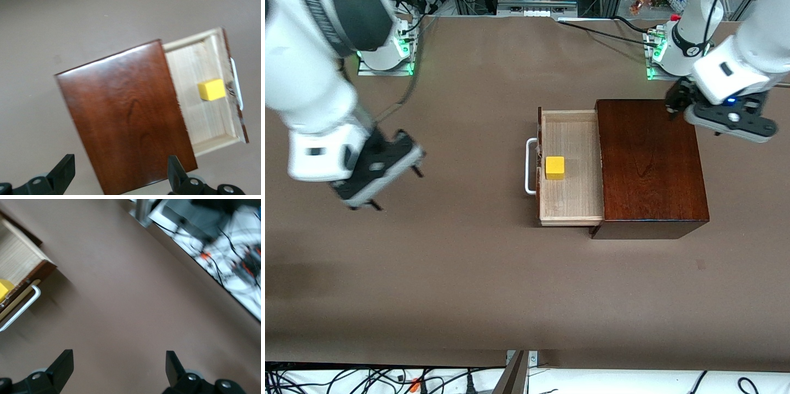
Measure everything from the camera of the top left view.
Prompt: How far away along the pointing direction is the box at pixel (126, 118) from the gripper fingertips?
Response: 0.215 m or so.

